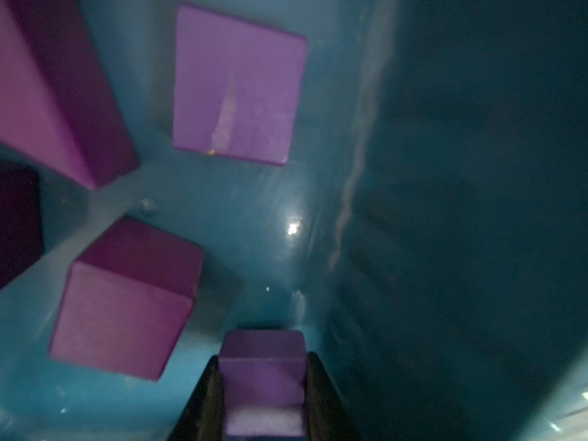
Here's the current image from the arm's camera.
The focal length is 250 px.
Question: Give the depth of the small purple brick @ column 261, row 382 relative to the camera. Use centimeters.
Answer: 7.8 cm.

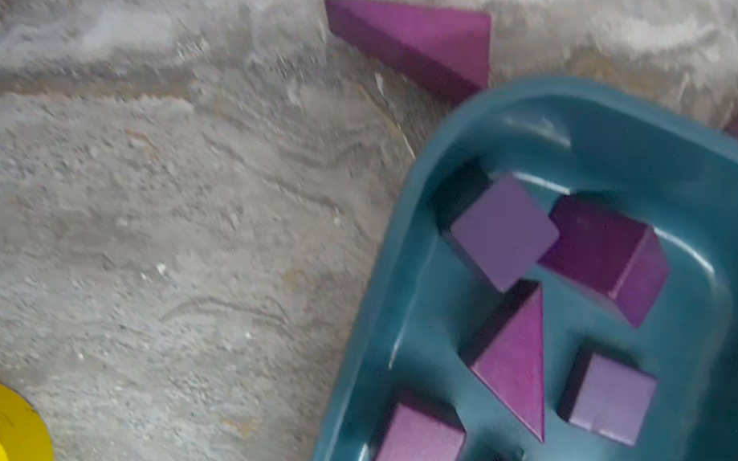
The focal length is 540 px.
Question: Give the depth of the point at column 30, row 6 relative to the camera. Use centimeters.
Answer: 22.9 cm.

